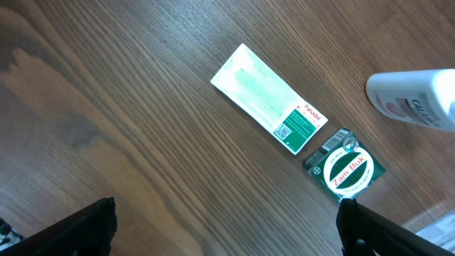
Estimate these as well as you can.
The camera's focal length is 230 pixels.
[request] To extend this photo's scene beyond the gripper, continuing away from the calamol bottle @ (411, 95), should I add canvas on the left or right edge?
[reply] Left.
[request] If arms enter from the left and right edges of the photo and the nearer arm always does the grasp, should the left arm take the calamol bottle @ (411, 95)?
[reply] No.
